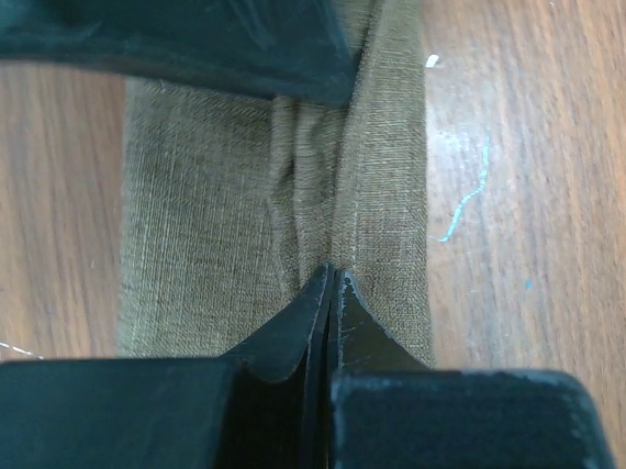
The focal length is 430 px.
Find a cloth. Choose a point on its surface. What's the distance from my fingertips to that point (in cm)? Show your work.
Where the fingertips would meet: pixel (334, 279), depth ~ 14.8 cm
Cloth: pixel (247, 191), depth ~ 15.2 cm
Ahead = object depth - fingertip depth = 15.2 - 14.8 = 0.4 cm
Right of the fingertips ~ -3.1 cm
Down from the fingertips ~ -3.0 cm
Straight-line distance = sqrt(ahead**2 + right**2 + down**2) = sqrt(0.4**2 + (-3.1)**2 + (-3.0)**2) = 4.3 cm
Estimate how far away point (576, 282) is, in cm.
16.1
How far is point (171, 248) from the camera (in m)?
0.15
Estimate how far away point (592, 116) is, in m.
0.16
